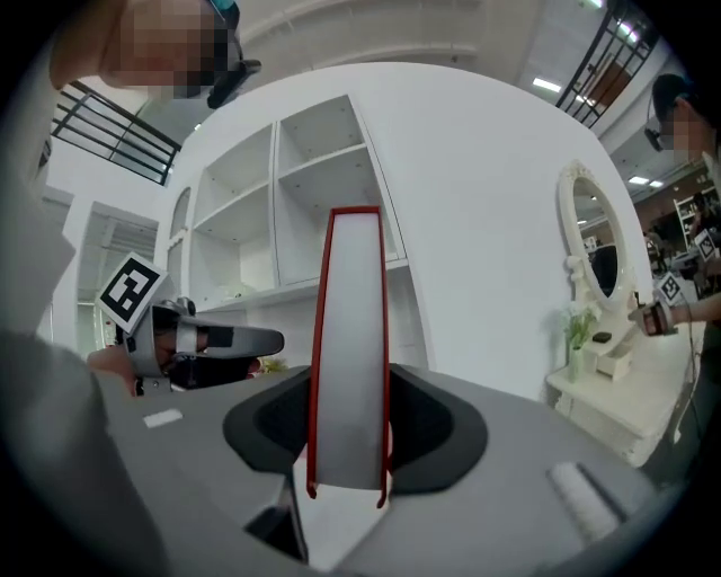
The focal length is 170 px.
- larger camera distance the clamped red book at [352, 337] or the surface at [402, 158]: the surface at [402, 158]
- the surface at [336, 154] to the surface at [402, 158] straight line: 304 mm
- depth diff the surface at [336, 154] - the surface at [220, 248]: -229 mm
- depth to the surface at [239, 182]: 674 mm
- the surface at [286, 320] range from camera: 616 mm
